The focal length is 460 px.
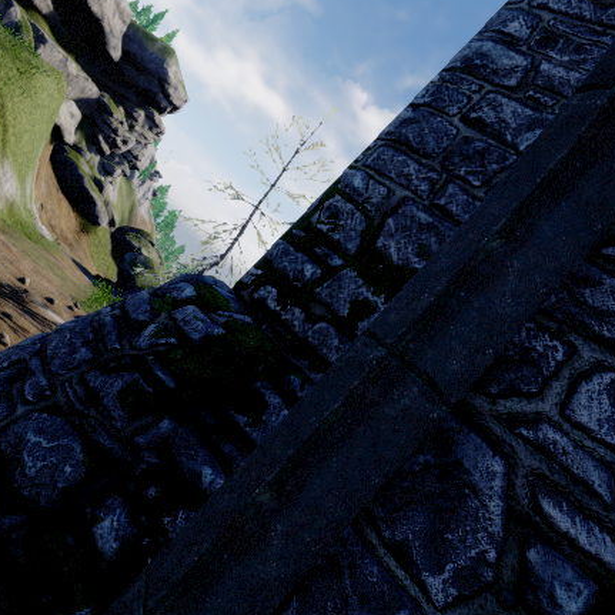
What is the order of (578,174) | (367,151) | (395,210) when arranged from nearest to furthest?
(578,174), (395,210), (367,151)

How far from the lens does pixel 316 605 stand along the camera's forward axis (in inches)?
72.6

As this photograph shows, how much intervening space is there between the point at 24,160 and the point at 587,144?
25.0 m

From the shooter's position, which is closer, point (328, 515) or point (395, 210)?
point (328, 515)

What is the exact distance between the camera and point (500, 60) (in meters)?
5.41

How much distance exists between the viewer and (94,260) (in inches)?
1476

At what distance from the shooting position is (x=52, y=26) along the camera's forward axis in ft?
197

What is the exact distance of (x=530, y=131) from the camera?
501 cm

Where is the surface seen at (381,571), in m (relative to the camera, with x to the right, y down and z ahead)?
(0.27, 0.99, 1.82)

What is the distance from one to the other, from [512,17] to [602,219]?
5.05 m

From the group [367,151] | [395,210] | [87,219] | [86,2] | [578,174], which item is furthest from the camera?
[86,2]

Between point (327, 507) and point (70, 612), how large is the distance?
10.2 ft

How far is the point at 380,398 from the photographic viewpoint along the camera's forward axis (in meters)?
1.80

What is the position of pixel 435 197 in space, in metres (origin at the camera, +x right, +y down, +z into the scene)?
(1.40, -1.22, 5.03)

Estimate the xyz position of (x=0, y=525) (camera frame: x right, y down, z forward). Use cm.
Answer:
(-256, 181, 379)

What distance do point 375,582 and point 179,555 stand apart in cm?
77

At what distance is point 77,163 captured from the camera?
36.5 m

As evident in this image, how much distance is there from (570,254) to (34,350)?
459 cm

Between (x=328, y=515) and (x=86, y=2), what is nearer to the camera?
(x=328, y=515)

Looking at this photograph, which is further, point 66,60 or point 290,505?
point 66,60

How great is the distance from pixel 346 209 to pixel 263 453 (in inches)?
150

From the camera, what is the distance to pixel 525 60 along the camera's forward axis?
5.32 meters

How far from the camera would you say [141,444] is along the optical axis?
4.08m
